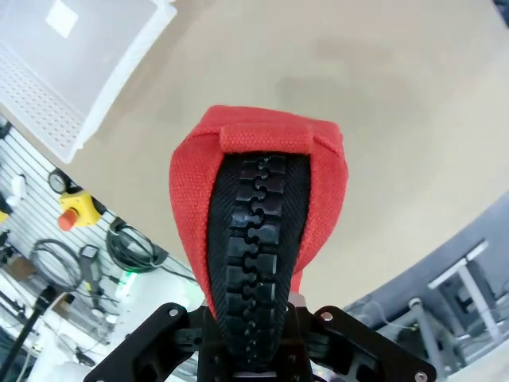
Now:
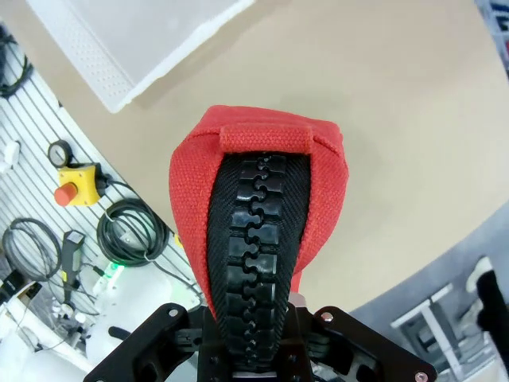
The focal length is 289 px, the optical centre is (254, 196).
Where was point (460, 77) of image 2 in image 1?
[440, 43]
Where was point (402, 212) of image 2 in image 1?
[389, 204]
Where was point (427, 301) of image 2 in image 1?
[463, 260]
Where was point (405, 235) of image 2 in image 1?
[397, 227]
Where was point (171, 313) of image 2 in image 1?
on the gripper
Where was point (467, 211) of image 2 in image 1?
[469, 193]
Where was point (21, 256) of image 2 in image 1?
[48, 272]
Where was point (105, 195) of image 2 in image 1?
[106, 211]
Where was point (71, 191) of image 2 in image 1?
[72, 216]
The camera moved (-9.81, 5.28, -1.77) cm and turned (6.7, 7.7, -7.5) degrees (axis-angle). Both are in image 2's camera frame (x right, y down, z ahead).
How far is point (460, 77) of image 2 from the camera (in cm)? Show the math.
In image 1: (440, 43)
Lens distortion: too large to triangulate
Estimated depth ≈ 31.8 cm
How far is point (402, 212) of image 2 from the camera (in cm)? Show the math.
In image 1: (389, 204)
Lens distortion: too large to triangulate
Estimated depth ≈ 40.8 cm
